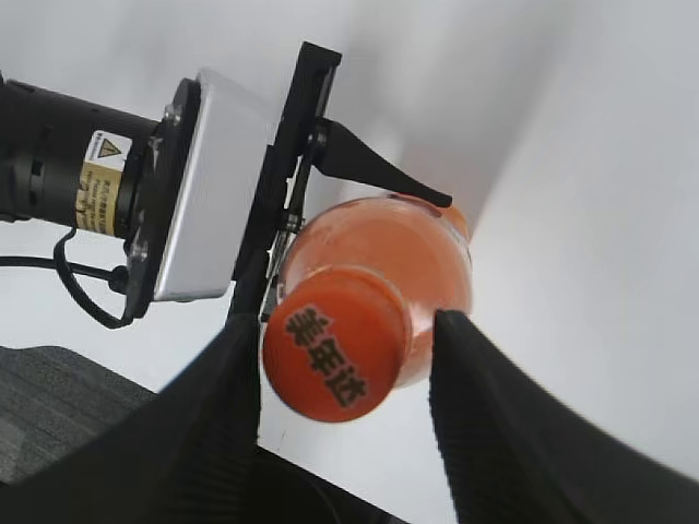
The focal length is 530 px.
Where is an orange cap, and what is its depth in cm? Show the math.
Location: (335, 337)
Edge pixels: (283, 400), (393, 290)
Span in pixels = sqrt((393 - 283)^2 + (400 - 290)^2) = 156 px
Physical span ≈ 3.3 cm
Distance = focal length * physical span / span in pixels = 530 * 3.3 / 156 = 11.2 cm
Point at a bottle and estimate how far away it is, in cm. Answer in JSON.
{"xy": [367, 273], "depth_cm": 11.8}
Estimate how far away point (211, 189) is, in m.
0.166
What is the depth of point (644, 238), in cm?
30.9
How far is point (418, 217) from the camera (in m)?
0.162
